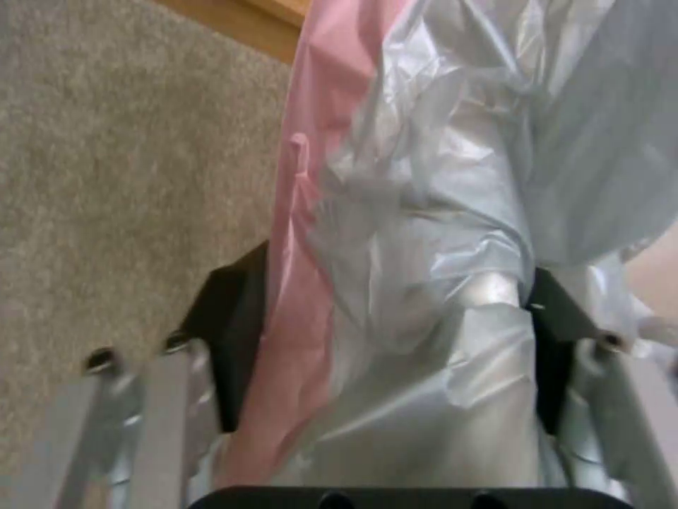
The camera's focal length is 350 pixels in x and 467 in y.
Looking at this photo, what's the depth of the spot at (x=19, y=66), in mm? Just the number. 305
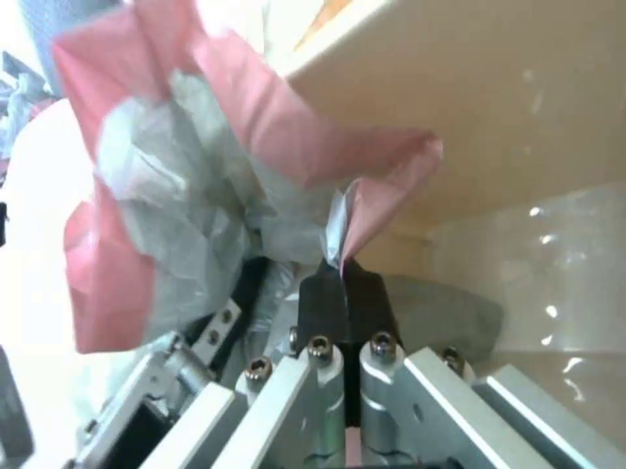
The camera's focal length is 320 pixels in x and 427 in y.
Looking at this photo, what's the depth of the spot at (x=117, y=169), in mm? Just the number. 136
